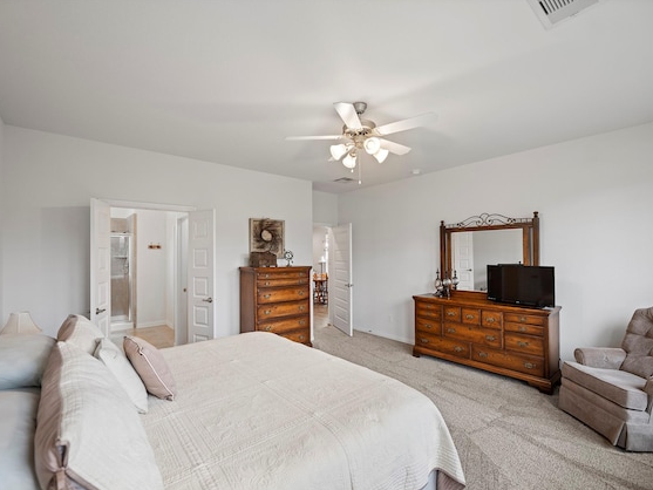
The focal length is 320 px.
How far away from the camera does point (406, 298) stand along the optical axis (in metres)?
5.33

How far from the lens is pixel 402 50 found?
1.97 metres

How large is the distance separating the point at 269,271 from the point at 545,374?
334cm

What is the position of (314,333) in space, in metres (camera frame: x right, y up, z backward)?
(-0.23, -1.63, -5.80)

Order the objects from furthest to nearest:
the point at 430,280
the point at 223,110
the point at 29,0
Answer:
the point at 430,280 > the point at 223,110 > the point at 29,0

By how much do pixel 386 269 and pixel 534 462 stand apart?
3589 millimetres

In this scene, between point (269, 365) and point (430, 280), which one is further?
point (430, 280)

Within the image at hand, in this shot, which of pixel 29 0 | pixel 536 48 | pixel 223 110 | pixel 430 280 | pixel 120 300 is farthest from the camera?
pixel 120 300

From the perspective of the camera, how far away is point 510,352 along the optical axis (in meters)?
3.68

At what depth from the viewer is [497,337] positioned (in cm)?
379

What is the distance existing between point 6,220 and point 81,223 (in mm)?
591

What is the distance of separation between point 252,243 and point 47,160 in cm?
253

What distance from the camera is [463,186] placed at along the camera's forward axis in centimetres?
464

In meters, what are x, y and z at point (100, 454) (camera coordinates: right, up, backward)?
(-0.60, -0.55, -0.81)

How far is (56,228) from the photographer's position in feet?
10.6

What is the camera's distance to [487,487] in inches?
80.2

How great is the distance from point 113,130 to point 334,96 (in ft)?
7.70

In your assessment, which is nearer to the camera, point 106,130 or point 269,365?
point 269,365

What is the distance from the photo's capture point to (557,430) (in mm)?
2679

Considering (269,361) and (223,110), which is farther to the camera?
(223,110)

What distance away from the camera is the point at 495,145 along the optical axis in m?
3.81

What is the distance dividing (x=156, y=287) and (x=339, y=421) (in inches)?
236

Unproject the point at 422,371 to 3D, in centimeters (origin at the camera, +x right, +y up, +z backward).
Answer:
(119, -157, -399)
